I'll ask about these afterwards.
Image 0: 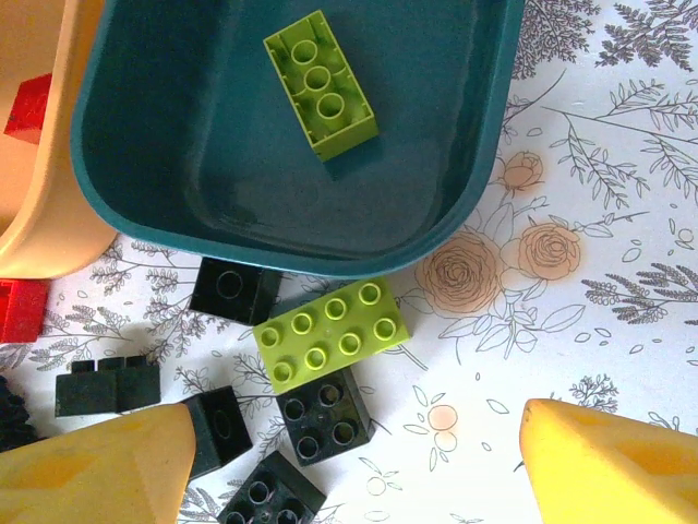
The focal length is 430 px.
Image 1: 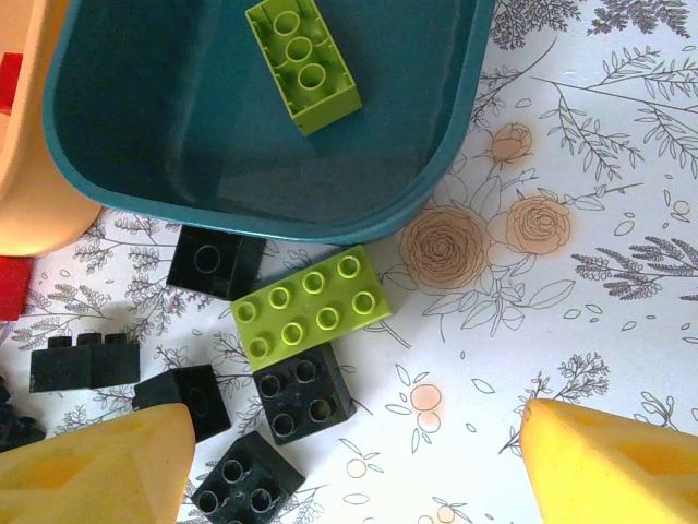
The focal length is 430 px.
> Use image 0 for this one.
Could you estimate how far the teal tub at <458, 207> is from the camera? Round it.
5 inches.
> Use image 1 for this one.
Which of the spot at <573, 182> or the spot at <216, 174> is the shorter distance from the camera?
The spot at <573, 182>.
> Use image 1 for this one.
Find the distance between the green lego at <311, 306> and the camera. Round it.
7 inches.
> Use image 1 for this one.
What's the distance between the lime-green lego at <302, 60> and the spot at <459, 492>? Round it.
8 inches.
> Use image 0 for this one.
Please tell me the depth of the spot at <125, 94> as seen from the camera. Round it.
7 inches.
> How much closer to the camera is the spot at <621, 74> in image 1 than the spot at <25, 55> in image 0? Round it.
3 inches.
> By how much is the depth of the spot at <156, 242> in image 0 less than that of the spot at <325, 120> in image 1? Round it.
2 inches.
